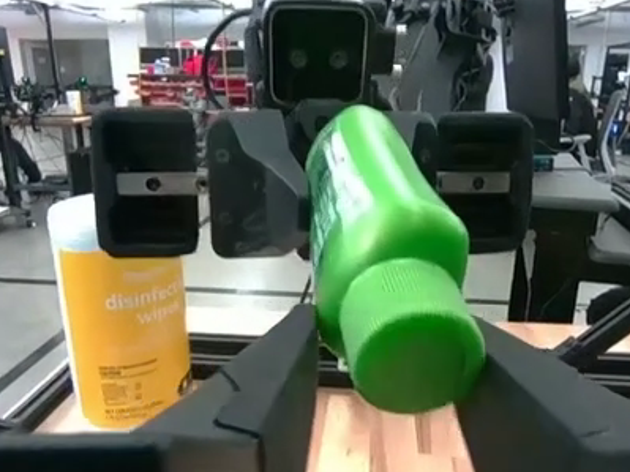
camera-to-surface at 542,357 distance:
8 centimeters
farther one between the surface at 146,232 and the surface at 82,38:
the surface at 82,38
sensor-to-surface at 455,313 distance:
8 centimeters
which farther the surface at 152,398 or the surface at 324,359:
the surface at 324,359
